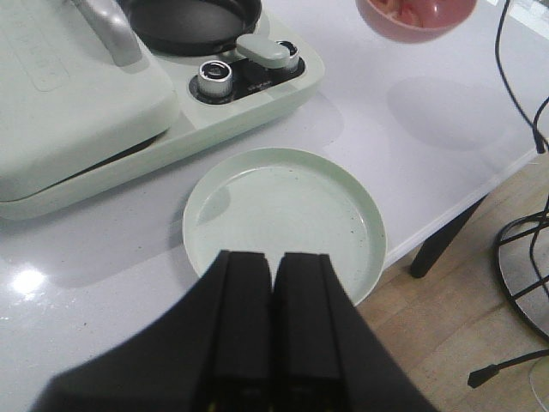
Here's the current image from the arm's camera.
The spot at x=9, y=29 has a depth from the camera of 0.36 m.
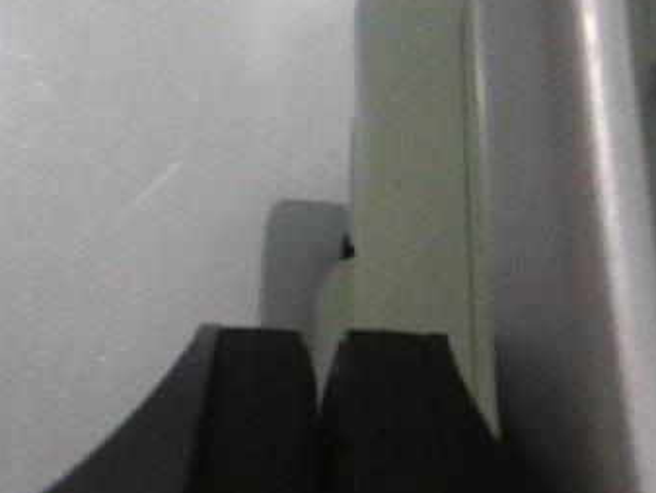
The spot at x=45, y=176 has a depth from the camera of 0.32 m.
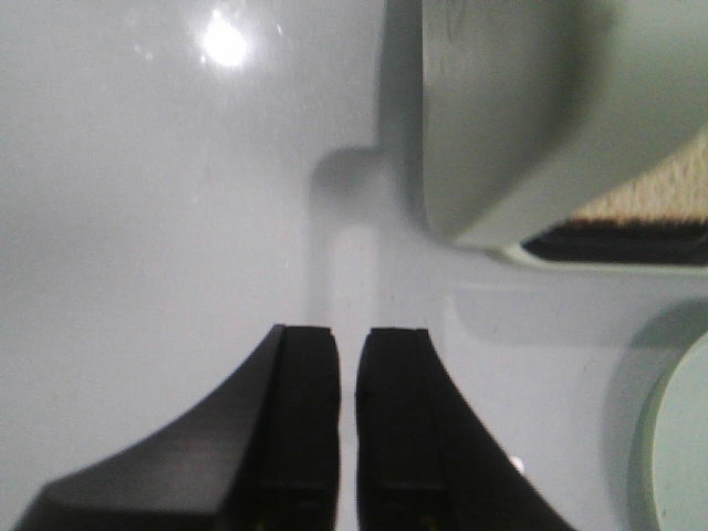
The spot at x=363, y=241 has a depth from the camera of 0.32 m.
